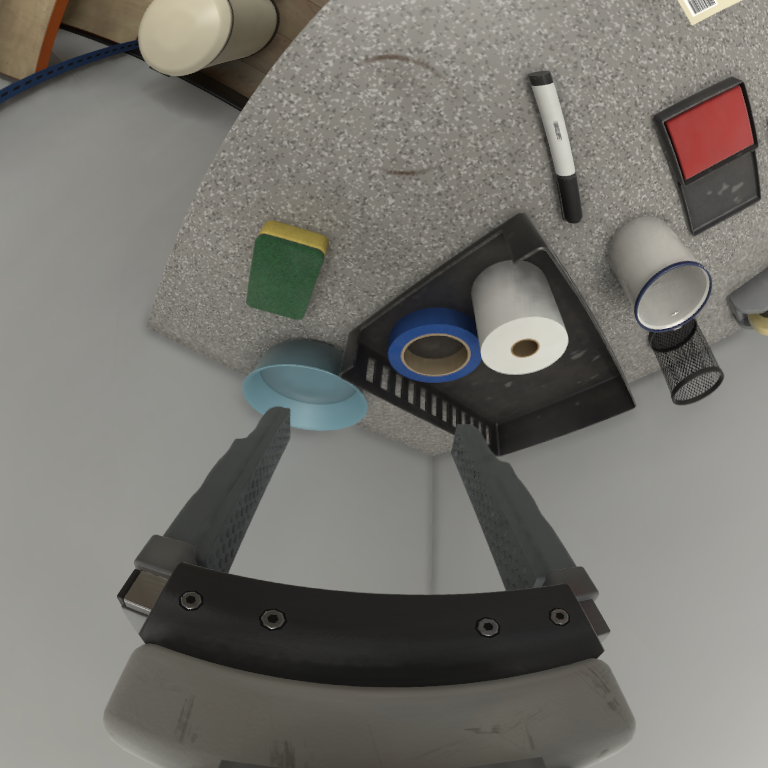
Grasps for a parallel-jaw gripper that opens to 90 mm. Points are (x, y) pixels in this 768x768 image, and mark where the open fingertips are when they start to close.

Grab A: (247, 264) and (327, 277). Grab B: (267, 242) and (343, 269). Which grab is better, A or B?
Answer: A

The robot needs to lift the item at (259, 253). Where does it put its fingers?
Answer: [[247, 255], [327, 278]]

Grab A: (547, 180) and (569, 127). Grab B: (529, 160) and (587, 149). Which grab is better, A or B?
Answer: B

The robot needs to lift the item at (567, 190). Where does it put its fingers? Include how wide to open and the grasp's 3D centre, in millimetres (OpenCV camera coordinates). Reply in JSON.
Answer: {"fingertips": [[536, 154], [578, 145]], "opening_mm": 38, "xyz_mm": [137, -185, 203]}

